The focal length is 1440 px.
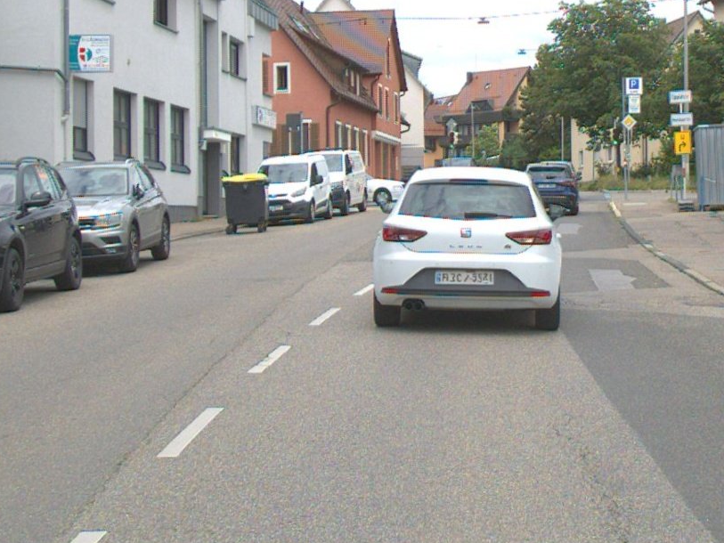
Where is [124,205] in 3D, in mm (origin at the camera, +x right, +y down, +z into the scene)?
(-3479, -938, 21464)

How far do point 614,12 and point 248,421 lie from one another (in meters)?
72.6

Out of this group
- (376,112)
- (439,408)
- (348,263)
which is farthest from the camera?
(376,112)

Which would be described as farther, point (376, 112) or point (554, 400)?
point (376, 112)

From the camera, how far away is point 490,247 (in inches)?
486

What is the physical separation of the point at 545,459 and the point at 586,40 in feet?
238

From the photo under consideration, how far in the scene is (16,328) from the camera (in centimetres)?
1429

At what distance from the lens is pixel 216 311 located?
15.2 meters

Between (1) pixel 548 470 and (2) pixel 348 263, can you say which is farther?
(2) pixel 348 263

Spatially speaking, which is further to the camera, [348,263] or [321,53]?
[321,53]

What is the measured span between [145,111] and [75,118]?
16.7ft

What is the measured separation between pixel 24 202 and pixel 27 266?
0.78m

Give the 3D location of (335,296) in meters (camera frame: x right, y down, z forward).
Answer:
(-0.29, 0.28, 16.50)

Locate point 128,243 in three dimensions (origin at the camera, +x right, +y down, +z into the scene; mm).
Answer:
(-3374, -402, 21304)

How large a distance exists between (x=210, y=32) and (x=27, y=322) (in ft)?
104

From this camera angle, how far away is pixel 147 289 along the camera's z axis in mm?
18193

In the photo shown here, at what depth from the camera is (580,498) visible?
669 centimetres

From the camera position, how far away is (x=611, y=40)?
7654cm

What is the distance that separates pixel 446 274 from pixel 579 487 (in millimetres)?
5682

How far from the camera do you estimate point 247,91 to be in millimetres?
48747

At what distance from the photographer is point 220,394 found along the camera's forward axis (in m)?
9.74

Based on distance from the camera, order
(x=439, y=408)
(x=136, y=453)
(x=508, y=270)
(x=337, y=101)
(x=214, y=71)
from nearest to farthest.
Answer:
(x=136, y=453) → (x=439, y=408) → (x=508, y=270) → (x=214, y=71) → (x=337, y=101)

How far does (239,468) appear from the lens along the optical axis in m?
7.33
